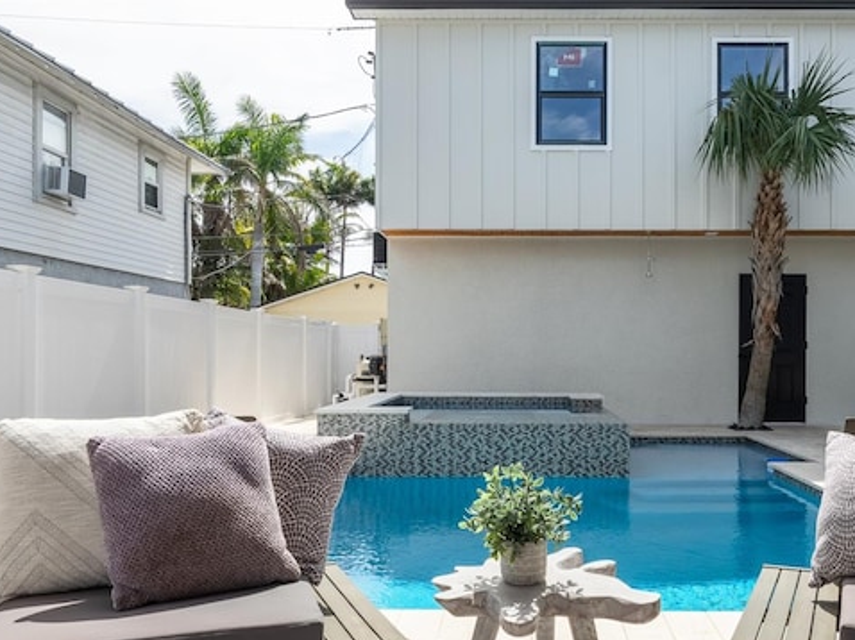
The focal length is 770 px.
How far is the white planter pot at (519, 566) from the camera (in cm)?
228.7
